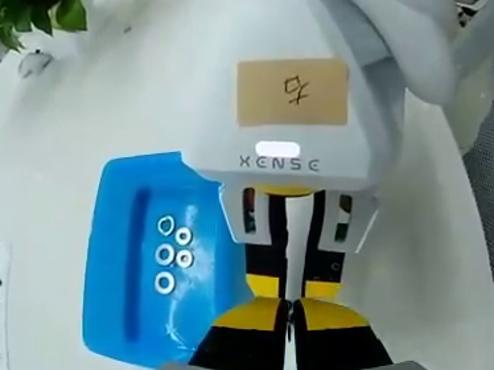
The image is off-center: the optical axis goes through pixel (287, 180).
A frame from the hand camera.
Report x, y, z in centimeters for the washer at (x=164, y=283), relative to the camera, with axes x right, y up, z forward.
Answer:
(-10.8, -9.7, 21.3)
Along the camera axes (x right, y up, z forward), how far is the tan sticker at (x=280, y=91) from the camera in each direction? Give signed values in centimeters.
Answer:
(-0.2, 1.8, 6.1)
